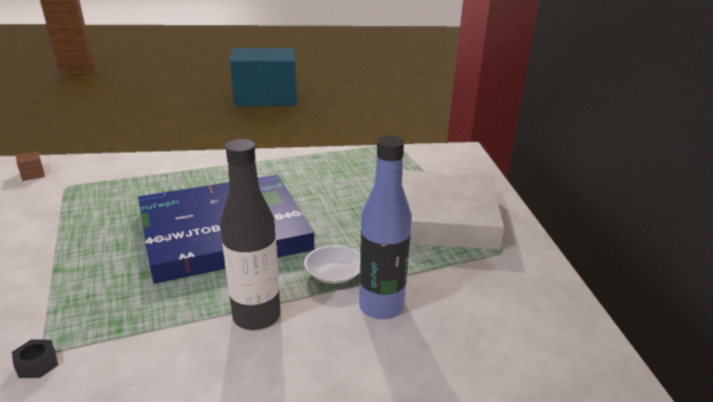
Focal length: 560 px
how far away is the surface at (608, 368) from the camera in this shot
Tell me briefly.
Roughly 63.7 cm from the viewpoint.
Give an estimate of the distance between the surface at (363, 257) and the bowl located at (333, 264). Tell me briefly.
approx 13.0 cm
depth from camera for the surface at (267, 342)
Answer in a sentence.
The camera is 66.8 cm from the surface at (267, 342).
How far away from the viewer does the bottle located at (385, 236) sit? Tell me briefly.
Depth: 64.3 cm.
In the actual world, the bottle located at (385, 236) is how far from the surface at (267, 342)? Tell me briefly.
19.1 cm or so.
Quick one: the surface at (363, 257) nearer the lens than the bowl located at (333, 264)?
yes
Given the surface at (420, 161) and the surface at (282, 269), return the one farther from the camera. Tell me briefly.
The surface at (420, 161).
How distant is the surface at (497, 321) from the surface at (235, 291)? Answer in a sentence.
They're about 32.9 cm apart.
